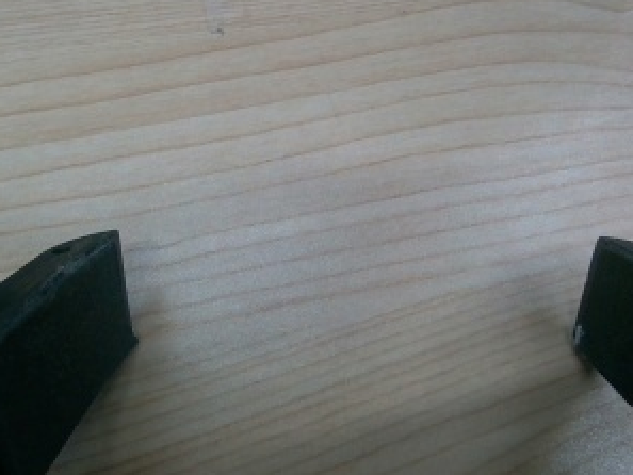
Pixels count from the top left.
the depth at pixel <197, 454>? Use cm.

Roughly 8.7cm

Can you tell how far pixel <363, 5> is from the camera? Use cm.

Roughly 13.9cm

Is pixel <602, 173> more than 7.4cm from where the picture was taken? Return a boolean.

True

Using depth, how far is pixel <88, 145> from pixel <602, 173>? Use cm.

Roughly 12.9cm

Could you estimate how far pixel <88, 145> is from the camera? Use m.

Roughly 0.116m

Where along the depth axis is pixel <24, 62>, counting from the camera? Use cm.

Roughly 12.6cm

